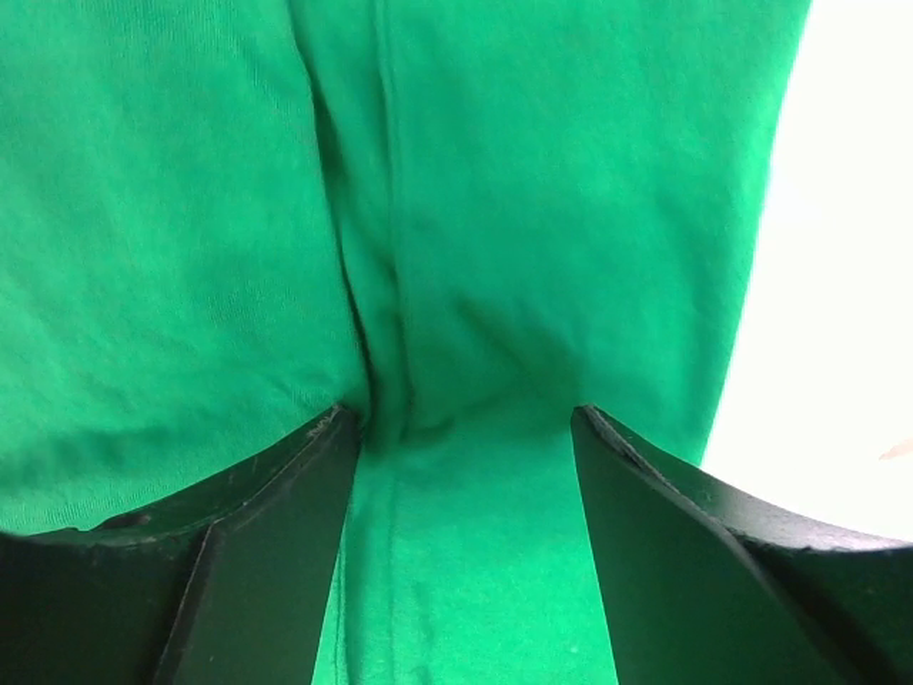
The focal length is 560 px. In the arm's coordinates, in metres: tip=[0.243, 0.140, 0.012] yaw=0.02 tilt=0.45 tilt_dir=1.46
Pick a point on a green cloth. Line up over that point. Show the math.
Green cloth: at (461, 221)
Spot straight below the gripper: (462, 414)
Offset right in the picture ~ 0.000 m
Offset up in the picture ~ 0.052 m
Picture right, in the arm's axes = (cos(yaw), sin(yaw)) = (cos(0.02), sin(0.02)) = (1.000, 0.020)
Picture up, in the arm's axes = (-sin(yaw), cos(yaw)) = (-0.020, 1.000)
Move = offset right * picture right + offset up * picture up = 0.000 * (1.000, 0.020) + 0.052 * (-0.020, 1.000) = (-0.001, 0.052) m
Target = tip + move = (0.243, 0.140) + (-0.001, 0.052) = (0.242, 0.192) m
Length of the move = sqrt((-0.001)**2 + 0.052**2) = 0.052 m
Lined up before moving (within 0.02 m)? 0.052 >= 0.02, so no
